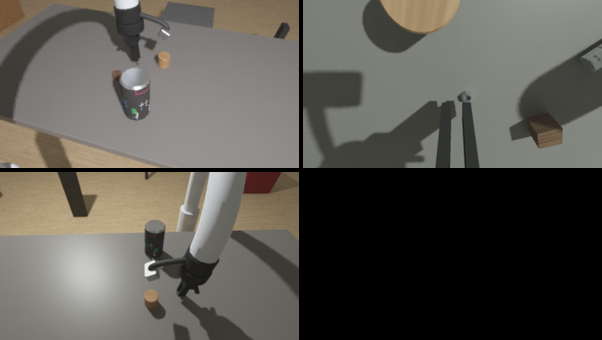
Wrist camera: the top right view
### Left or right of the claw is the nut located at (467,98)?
Right.

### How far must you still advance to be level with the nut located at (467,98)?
0.5 in.

